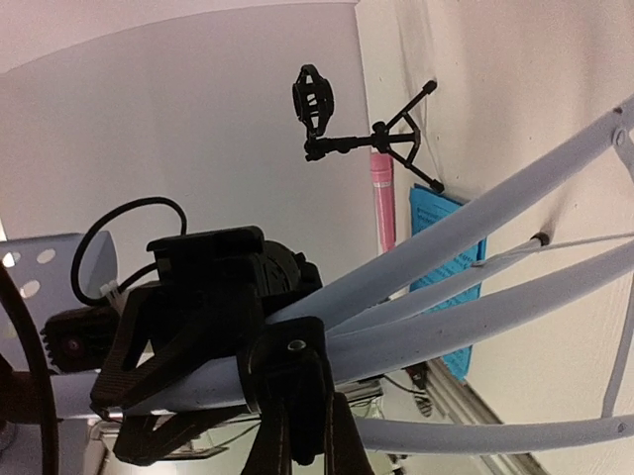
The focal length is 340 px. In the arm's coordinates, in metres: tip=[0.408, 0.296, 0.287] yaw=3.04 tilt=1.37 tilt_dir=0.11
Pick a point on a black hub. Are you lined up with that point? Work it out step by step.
Black hub: at (292, 380)
Where the gripper would land if it went straight down: (310, 411)
Error right in the image ≈ -0.006 m
Error up in the image ≈ 0.009 m
Image right, in the arm's axes = (cos(yaw), sin(yaw)) = (cos(3.04), sin(3.04)) = (-0.995, 0.101)
Image up, in the arm's axes = (-sin(yaw), cos(yaw)) = (-0.101, -0.995)
Move = error right × image right + error up × image up = -0.006 × (-0.995, 0.101) + 0.009 × (-0.101, -0.995) = (0.005, -0.010) m
Target = tip + move = (0.408, 0.296) + (0.005, -0.010) = (0.413, 0.286) m
Length of the move = √(0.005² + (-0.010)²) = 0.011 m
Lined up (within 0.02 m)? 0.011 < 0.02, so yes
